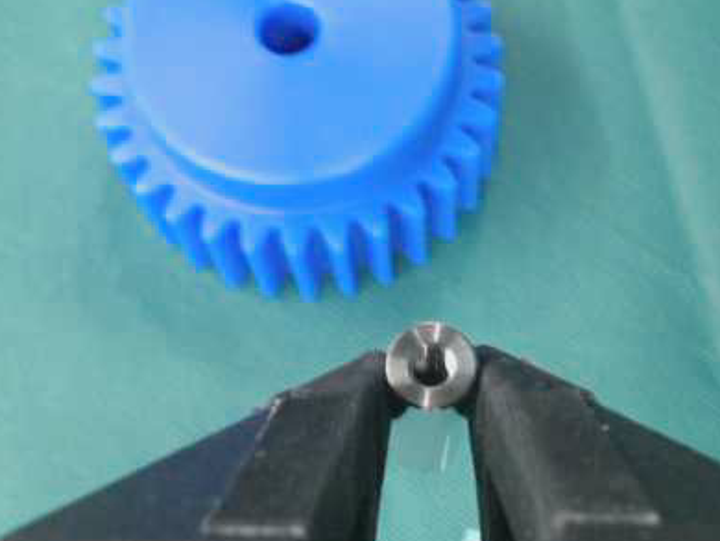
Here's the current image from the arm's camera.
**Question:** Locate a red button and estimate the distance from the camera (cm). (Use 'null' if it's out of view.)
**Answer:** null

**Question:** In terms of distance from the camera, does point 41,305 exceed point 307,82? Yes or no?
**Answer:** yes

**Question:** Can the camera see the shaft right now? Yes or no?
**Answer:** yes

